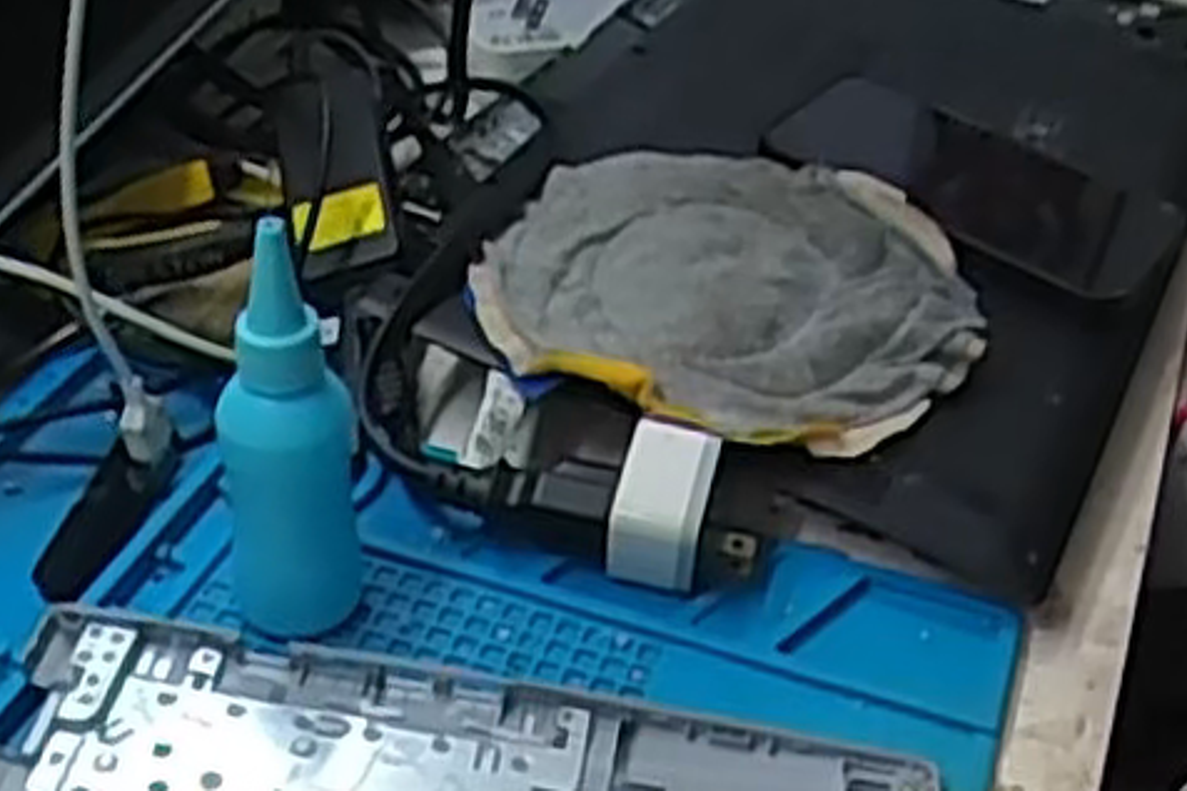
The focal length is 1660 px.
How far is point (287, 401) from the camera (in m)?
0.426
